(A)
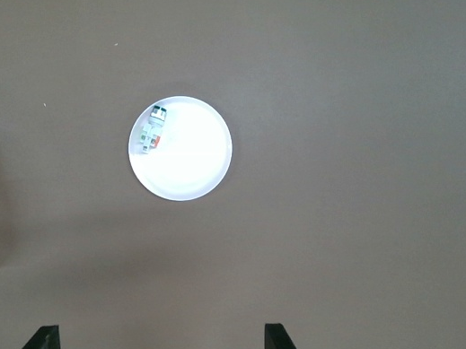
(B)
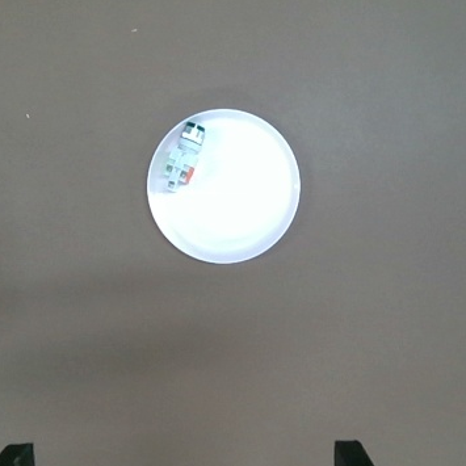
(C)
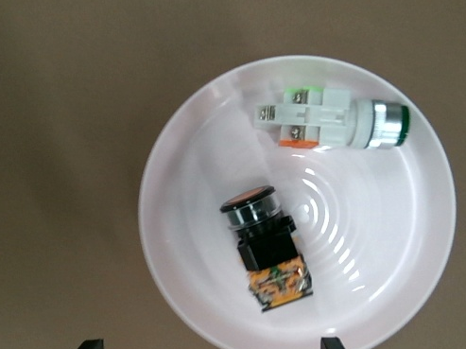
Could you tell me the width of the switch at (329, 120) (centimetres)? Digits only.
3.1
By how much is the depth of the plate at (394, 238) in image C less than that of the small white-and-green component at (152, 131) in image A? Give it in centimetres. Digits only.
37.6
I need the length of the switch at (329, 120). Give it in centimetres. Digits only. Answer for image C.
8.2
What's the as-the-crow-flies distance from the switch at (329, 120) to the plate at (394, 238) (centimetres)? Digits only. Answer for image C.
8.6
